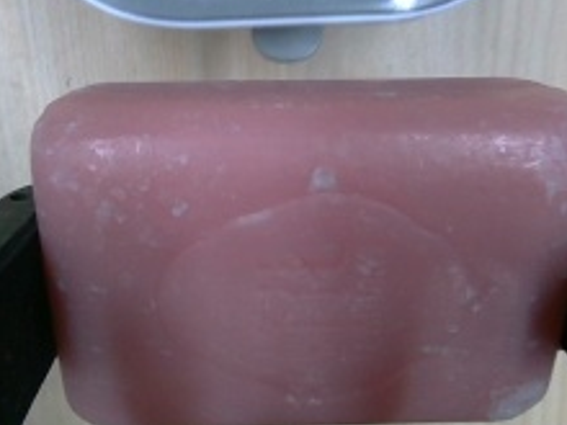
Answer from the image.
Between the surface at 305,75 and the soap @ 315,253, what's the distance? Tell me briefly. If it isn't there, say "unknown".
The distance of the surface at 305,75 from the soap @ 315,253 is about 13cm.
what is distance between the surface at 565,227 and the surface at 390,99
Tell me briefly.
The 3D distance between the surface at 565,227 and the surface at 390,99 comes to 3cm.
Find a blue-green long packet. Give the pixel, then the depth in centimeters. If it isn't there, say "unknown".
unknown
